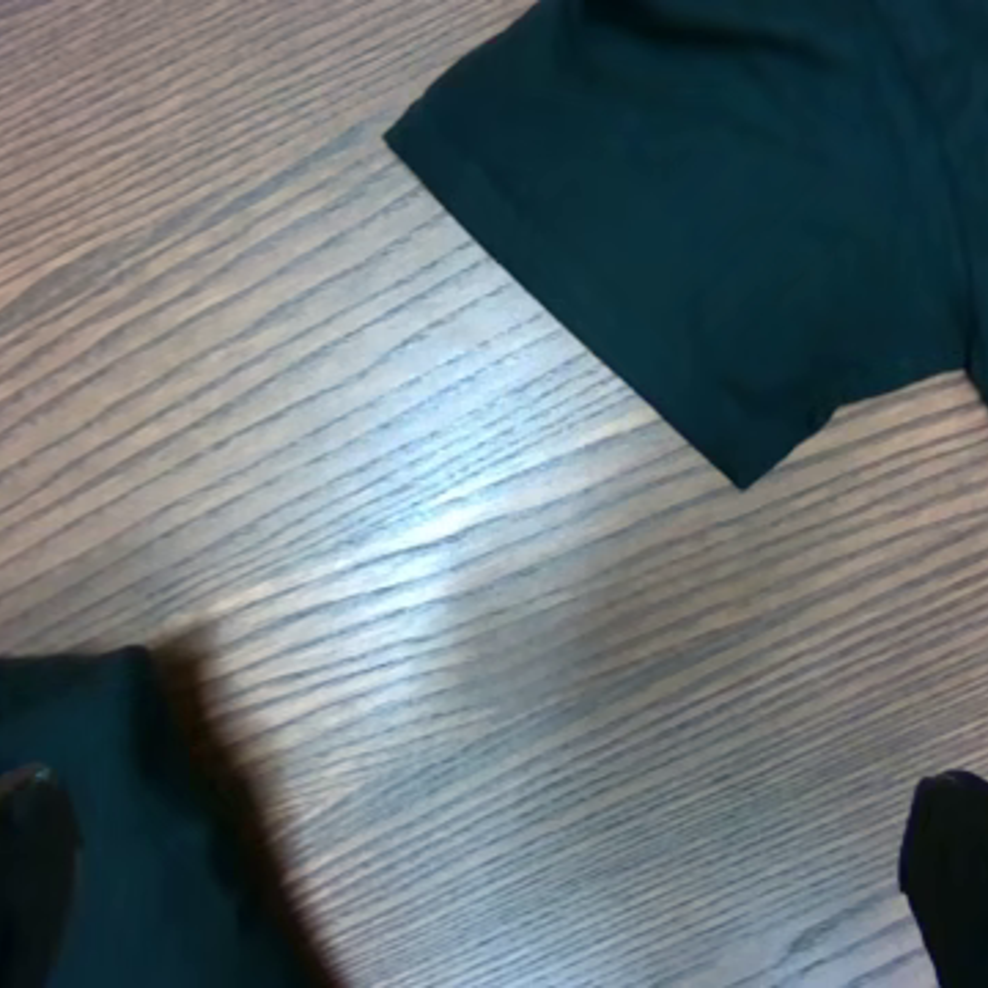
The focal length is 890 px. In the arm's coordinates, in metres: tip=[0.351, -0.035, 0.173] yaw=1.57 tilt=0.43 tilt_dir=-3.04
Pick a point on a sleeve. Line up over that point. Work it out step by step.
Sleeve: pixel (676, 152)
Where the gripper would land: (520, 603)
Error right in the picture: about 0.047 m
Error up in the picture: about 0.139 m
Picture right, in the arm's axes = (cos(yaw), sin(yaw)) = (cos(1.57), sin(1.57)) = (0.001, 1.000)
Picture up, in the arm's axes = (-sin(yaw), cos(yaw)) = (-1.000, 0.001)
Move = error right * picture right + error up * picture up = 0.047 * (0.001, 1.000) + 0.139 * (-1.000, 0.001) = (-0.139, 0.047) m
New position = tip + move = (0.351, -0.035) + (-0.139, 0.047) = (0.212, 0.012) m
Length of the move = sqrt((-0.139)^2 + 0.047^2) = 0.147 m
Lined up already (within 0.02 m)? 0.147 >= 0.02, so no
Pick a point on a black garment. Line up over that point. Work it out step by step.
Black garment: pixel (830, 196)
Where the gripper would land: (520, 603)
Error right in the picture: about 0.094 m
Error up in the picture: about 0.125 m
Picture right, in the arm's axes = (cos(yaw), sin(yaw)) = (cos(1.57), sin(1.57)) = (0.001, 1.000)
Picture up, in the arm's axes = (-sin(yaw), cos(yaw)) = (-1.000, 0.001)
Move = error right * picture right + error up * picture up = 0.094 * (0.001, 1.000) + 0.125 * (-1.000, 0.001) = (-0.125, 0.094) m
New position = tip + move = (0.351, -0.035) + (-0.125, 0.094) = (0.226, 0.059) m
Length of the move = sqrt((-0.125)^2 + 0.094^2) = 0.156 m
Lined up already (within 0.02 m)? 0.156 >= 0.02, so no
